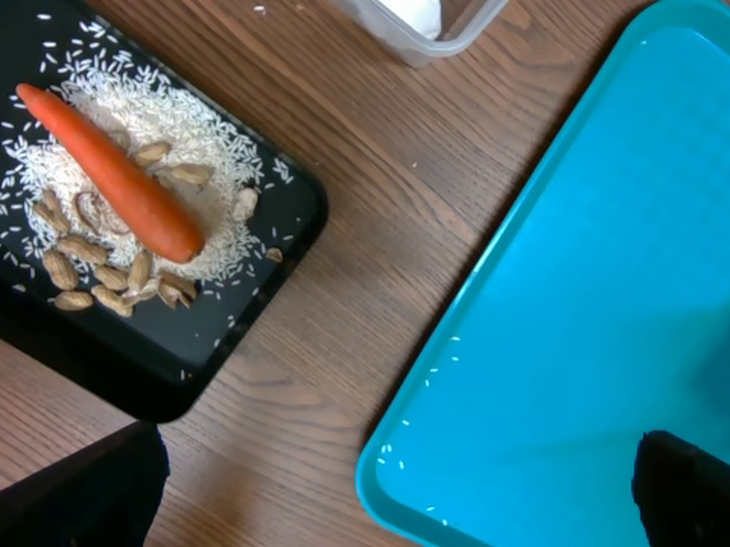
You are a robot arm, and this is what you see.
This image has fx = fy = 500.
Query: Give the true size of the carrot along its longest axis. [cm] No need to be exact.
Result: 13 cm.
Query: how far apart the carrot at pixel x=113, y=172 and the black tray at pixel x=41, y=336
[cm] No need to be exact.
Result: 12 cm.
